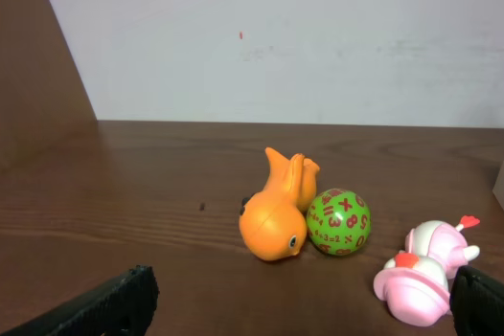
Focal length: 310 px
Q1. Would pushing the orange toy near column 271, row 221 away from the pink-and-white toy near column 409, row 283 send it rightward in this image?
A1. No

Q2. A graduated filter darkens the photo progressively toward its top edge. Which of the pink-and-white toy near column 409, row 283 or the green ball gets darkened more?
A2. The green ball

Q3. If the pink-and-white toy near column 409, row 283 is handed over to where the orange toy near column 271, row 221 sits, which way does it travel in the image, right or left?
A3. Left

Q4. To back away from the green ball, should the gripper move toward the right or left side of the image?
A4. Left

